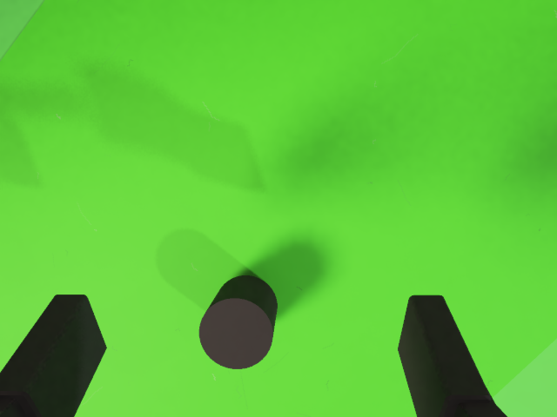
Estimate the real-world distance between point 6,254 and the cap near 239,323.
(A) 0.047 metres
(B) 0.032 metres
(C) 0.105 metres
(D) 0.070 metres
(C)

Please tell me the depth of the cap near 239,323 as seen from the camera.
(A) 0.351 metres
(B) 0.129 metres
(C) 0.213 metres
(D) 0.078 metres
(B)

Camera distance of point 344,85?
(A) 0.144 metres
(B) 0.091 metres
(A)

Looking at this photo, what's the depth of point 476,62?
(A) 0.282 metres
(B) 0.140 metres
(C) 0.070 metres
(B)

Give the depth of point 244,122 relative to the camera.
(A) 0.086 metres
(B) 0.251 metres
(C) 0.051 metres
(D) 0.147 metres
(D)

